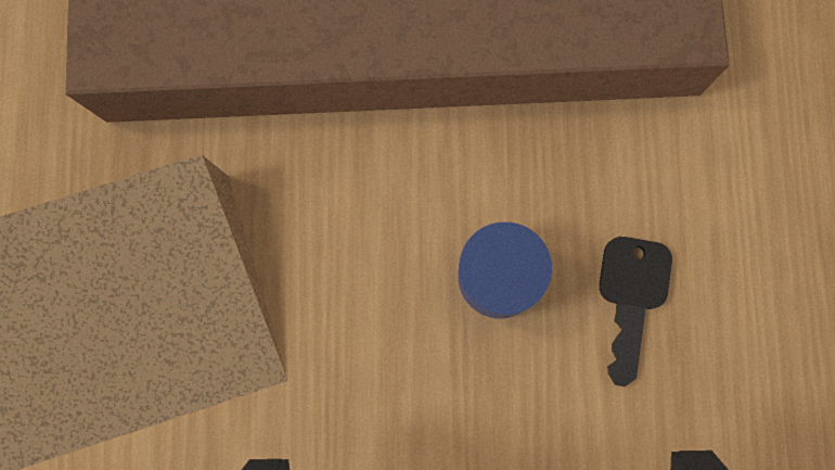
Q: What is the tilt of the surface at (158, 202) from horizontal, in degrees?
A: 19
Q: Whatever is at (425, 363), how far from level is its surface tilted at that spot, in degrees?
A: 0
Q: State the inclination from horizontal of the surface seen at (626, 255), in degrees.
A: 0
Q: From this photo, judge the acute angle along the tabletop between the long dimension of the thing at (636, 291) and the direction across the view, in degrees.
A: 80
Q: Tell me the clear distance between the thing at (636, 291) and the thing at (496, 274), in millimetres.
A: 18
